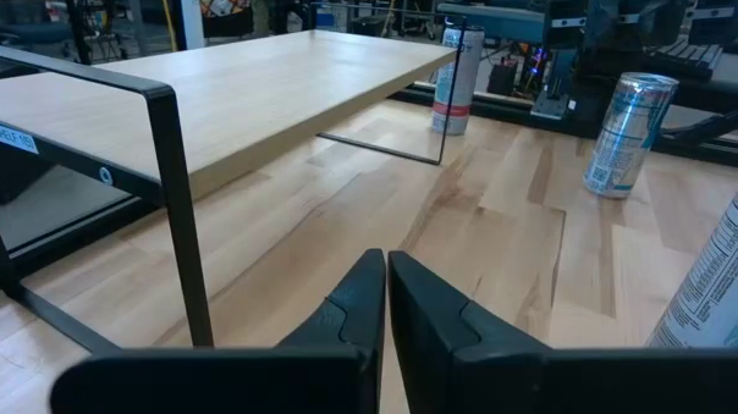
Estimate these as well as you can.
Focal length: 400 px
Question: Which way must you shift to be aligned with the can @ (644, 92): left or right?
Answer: For alignment with the can @ (644, 92), the direction of travel is right.

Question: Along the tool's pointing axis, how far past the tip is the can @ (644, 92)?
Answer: The can @ (644, 92) lies ahead of the gripper tips, along the gripper axis, by 12.6 in.

